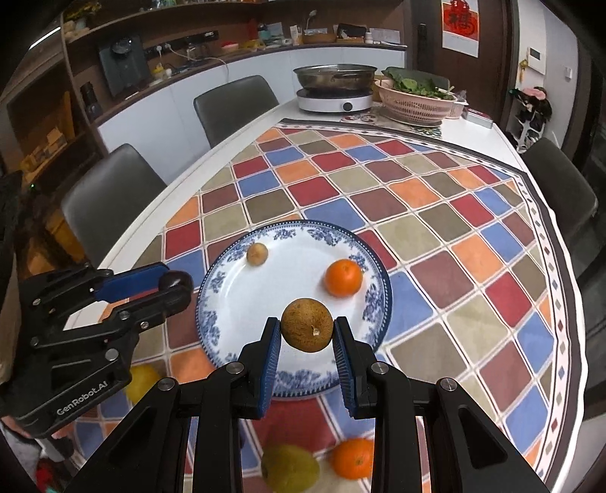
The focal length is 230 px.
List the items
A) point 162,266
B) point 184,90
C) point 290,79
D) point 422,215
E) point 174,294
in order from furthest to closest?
point 290,79 → point 184,90 → point 422,215 → point 162,266 → point 174,294

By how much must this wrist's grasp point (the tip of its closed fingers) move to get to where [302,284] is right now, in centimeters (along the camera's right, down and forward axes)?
(-0.5, -1.0, 13.8)

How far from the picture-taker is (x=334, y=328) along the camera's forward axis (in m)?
0.113

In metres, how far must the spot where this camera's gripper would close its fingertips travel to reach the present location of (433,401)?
0.082

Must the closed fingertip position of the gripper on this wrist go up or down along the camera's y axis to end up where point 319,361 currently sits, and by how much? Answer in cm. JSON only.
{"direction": "down", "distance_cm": 5.9}

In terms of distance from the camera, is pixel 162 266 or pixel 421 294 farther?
pixel 421 294

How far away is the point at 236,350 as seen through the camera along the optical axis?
221mm

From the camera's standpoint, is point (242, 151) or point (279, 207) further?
point (242, 151)

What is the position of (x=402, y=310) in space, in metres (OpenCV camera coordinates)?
(0.105, 0.054, 0.236)

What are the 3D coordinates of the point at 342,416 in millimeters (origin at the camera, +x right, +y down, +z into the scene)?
(33, 143, 179)

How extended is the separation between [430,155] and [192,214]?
20.04 inches

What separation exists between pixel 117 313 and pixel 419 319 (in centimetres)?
26.2

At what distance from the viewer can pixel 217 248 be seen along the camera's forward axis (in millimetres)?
322

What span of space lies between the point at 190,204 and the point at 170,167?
730mm

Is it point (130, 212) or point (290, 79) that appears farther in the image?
point (290, 79)

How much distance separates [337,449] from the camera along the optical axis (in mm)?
144

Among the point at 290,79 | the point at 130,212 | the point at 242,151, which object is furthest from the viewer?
the point at 290,79

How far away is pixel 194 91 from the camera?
828mm

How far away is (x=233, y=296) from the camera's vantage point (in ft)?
0.872

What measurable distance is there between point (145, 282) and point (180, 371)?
0.138m

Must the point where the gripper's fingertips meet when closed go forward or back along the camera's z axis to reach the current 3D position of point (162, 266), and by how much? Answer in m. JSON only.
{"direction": "forward", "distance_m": 0.019}

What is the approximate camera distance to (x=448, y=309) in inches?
8.96

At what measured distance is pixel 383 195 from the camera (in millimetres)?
352

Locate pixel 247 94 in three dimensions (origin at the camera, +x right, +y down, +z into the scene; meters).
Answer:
(-0.237, -0.676, 0.747)

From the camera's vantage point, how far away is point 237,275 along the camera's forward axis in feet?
0.927

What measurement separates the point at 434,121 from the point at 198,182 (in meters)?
0.631

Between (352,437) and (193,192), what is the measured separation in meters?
0.485
